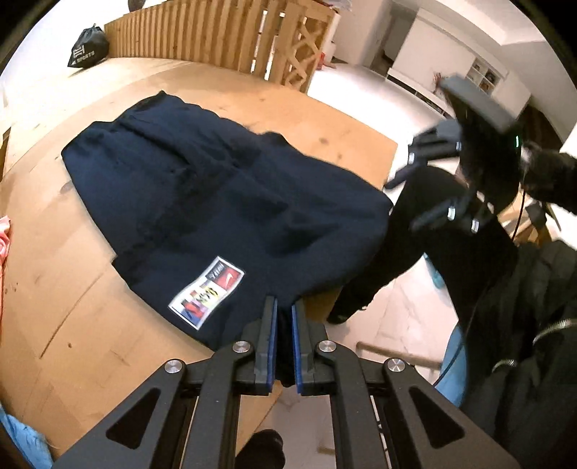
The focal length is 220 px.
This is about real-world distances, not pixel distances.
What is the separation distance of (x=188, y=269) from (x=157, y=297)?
36 millimetres

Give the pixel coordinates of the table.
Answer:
[90,317]

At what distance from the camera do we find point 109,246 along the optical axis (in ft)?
0.576

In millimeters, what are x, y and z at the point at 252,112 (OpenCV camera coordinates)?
(-62, -242, 353)

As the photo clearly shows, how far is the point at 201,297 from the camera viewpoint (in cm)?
15.9

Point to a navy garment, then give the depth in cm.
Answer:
(223, 202), 20.9 cm

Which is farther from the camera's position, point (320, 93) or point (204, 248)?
point (320, 93)

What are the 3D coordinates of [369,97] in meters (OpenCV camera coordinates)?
(1.036, -1.836, 2.197)

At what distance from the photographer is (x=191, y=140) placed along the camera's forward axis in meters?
0.239

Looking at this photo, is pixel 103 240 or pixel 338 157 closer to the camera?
pixel 103 240

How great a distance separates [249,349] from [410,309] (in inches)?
34.88

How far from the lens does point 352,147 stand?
36.2 cm

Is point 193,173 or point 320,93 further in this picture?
point 320,93

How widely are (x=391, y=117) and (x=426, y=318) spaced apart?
2.254m

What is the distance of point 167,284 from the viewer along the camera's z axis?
0.521 feet

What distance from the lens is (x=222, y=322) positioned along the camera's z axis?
0.503ft

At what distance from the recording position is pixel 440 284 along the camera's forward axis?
33.12 inches

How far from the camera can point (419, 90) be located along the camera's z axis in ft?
9.734

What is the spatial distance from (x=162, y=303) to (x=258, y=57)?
626 millimetres
